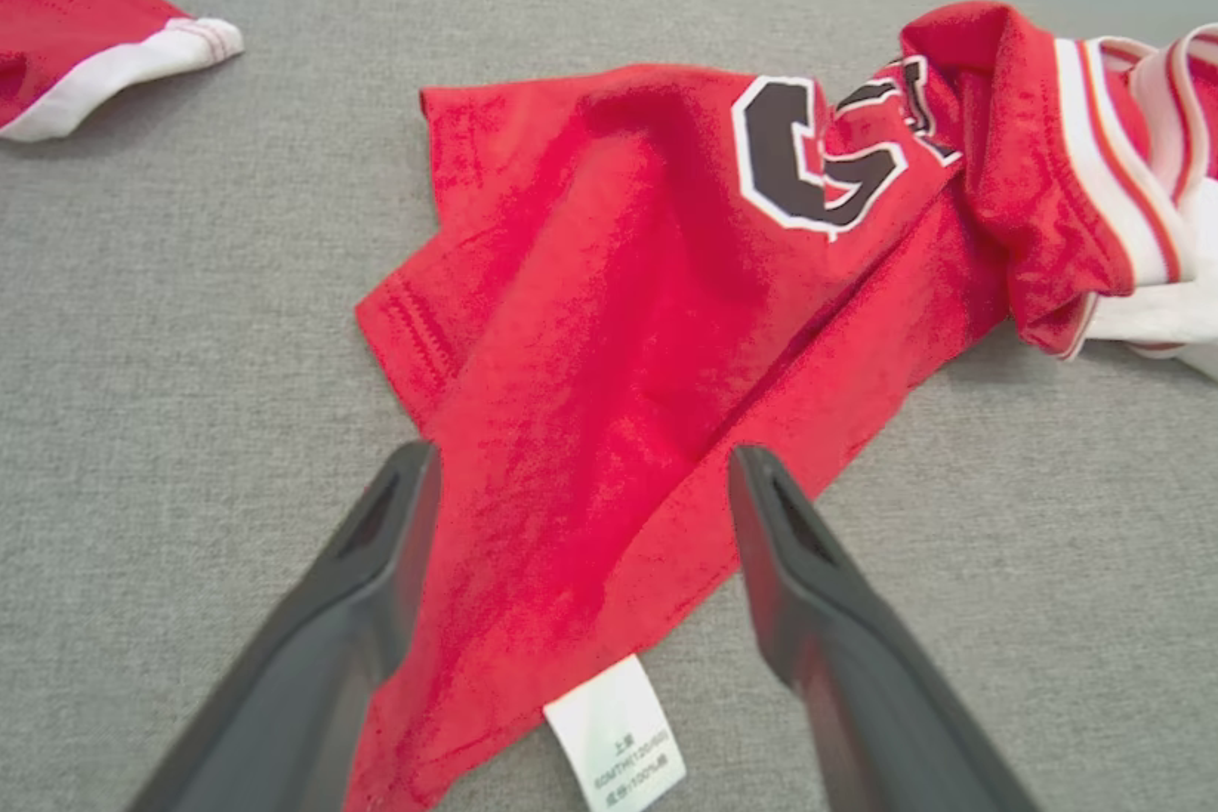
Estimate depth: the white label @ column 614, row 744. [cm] 16.9
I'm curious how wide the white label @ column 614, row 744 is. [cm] 2.5
